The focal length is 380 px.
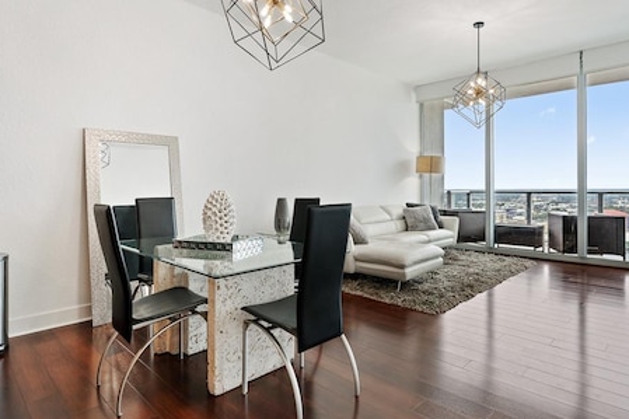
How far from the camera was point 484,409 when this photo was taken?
1.93 meters

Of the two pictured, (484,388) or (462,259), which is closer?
(484,388)

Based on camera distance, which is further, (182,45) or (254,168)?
(254,168)

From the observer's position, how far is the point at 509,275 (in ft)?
14.9

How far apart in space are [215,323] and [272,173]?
2.69 meters

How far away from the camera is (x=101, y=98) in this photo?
3305 millimetres

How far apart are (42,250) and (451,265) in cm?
446

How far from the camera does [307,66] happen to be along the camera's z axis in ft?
16.4

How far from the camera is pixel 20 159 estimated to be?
298 cm

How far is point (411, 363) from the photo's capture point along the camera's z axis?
244 centimetres

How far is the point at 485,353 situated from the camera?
2533 millimetres

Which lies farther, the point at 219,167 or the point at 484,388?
the point at 219,167

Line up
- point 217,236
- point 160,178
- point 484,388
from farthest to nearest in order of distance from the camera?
point 160,178
point 217,236
point 484,388

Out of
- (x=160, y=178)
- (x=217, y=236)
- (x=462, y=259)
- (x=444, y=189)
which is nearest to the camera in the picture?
(x=217, y=236)

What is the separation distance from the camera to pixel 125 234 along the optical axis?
11.0 feet

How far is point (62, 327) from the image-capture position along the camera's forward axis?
3.19m

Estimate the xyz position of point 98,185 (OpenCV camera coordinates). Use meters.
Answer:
(-1.80, -0.21, 3.30)

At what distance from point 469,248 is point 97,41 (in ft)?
18.9

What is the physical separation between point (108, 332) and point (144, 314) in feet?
4.31

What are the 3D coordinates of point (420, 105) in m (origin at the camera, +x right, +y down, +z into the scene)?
(2.05, -1.99, 6.96)

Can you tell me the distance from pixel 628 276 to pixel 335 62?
4.70 m

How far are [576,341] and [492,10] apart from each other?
3227 millimetres

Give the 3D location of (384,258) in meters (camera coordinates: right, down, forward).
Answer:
(0.77, 0.52, 4.05)
